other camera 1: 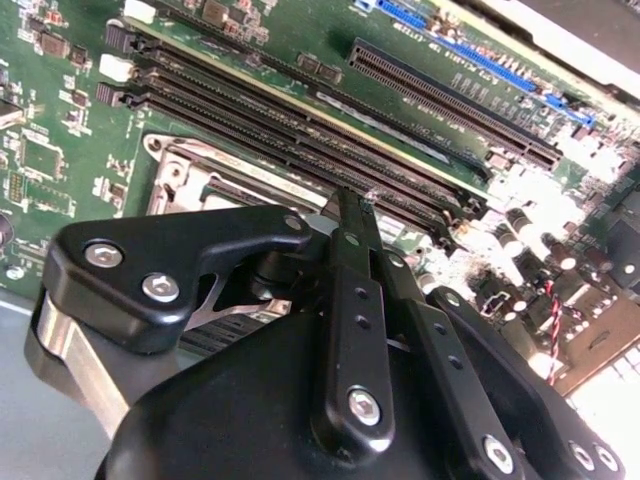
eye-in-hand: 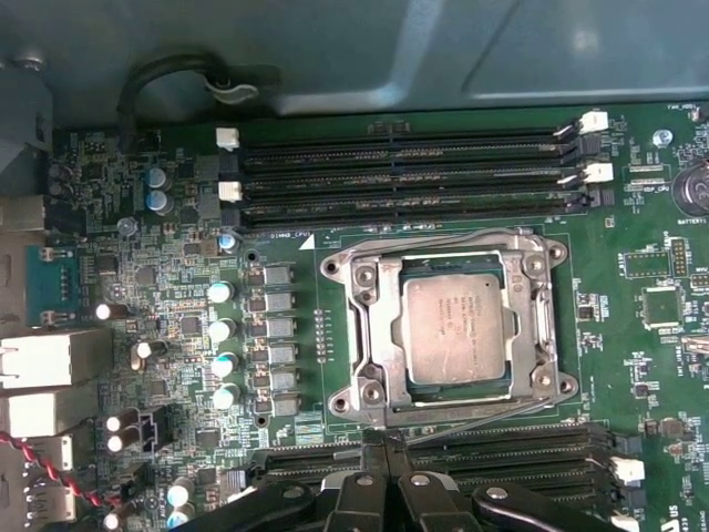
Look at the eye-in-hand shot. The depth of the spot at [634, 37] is 14 cm.
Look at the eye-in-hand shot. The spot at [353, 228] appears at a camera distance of 18 cm.
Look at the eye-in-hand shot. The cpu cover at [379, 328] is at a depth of 17 cm.
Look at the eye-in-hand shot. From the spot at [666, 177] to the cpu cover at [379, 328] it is 14 cm.
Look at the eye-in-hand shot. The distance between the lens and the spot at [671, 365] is 18 cm.
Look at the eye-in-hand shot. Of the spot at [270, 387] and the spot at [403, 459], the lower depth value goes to the spot at [403, 459].
